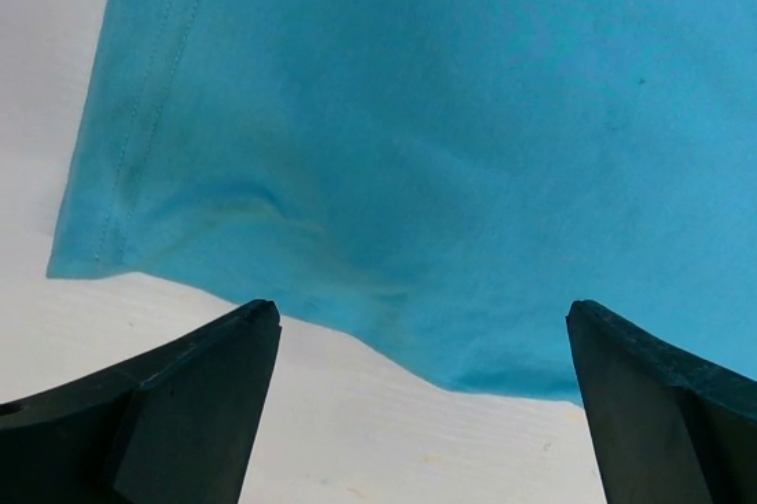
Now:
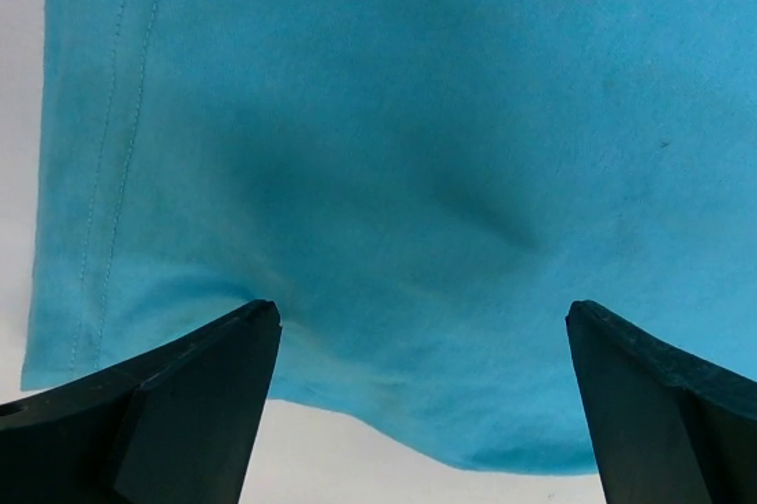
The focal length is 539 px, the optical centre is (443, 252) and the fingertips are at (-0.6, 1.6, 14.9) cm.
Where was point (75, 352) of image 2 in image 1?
[101, 244]
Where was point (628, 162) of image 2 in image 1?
[611, 94]
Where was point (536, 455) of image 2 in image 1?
[518, 379]
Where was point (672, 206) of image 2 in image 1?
[646, 140]
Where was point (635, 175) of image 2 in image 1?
[616, 108]
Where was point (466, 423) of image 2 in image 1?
[457, 344]
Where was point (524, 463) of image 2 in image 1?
[507, 386]
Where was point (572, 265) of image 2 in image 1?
[558, 191]
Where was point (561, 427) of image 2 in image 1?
[541, 357]
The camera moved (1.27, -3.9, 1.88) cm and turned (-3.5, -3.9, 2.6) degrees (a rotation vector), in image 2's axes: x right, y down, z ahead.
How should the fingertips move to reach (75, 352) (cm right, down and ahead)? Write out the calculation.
Match in image 1: (101, 244)
Lens distortion: small
With the camera's turn undone = (101, 244) rotated by (3.5, 3.9, -2.6) degrees = (149, 226)
Shift in y = 226 - 352 = -126 px
Pixels from centre = 226 - 252 = -26 px
Depth = (focal length * move down - pixels from centre * move ahead) / shift = (539 * (-3.9) - (-26) * 1.88) / (-126) = (-2102.1 - (-48.88)) / (-126) = -2053.22 / (-126) = 16.3 cm
Right of the camera ≈ -11.3 cm
Down from the camera ≈ 3.1 cm
From the fingertips = (right, down, depth) - fingertips = (-11.3, 3.1, 16.3) - (-0.6, 1.6, 14.9) = (-10.7, 1.5, 1.4) cm
If I closed now, would that point be between the fingertips? no
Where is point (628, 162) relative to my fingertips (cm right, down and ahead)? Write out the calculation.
Match in image 1: (611, 94)
Lens distortion: small
With the camera's turn undone = (611, 94) rotated by (3.5, 3.9, -2.6) degrees = (648, 45)
Shift in y = 45 - 162 = -117 px
Pixels from centre = 45 - 252 = -207 px
Depth = (focal length * move down - pixels from centre * move ahead) / shift = (539 * (-3.9) - (-207) * 1.88) / (-117) = (-2102.1 - (-389.16)) / (-117) = -1712.94 / (-117) = 14.6 cm
Right of the camera = (x - centre x) * depth / focal length = (628 - 443) * 14.6 / 539 = 5.0 cm
Down from the camera = (y - centre y) * depth / focal length = (162 - 252) * 14.6 / 539 = -2.4 cm
From the fingertips = (right, down, depth) - fingertips = (5.0, -2.4, 14.6) - (-0.6, 1.6, 14.9) = (5.6, -4.0, -0.3) cm
If I closed now, would that point be between the fingertips? no
